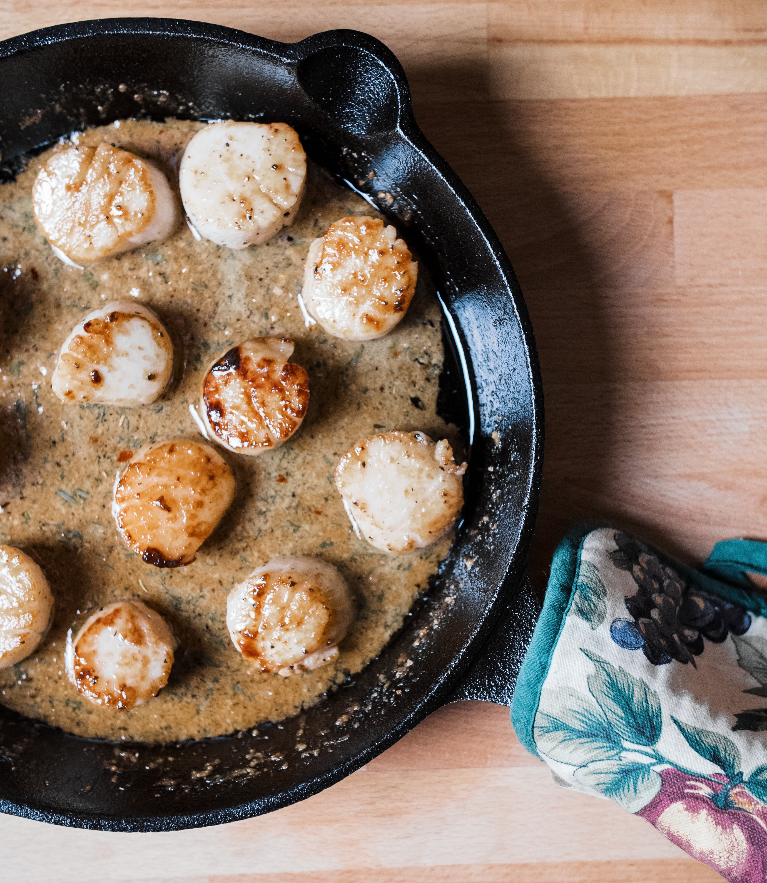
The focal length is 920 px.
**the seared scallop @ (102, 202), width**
approximately 39 mm

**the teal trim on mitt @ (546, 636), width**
approximately 8 mm

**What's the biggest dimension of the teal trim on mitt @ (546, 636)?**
approximately 72 mm

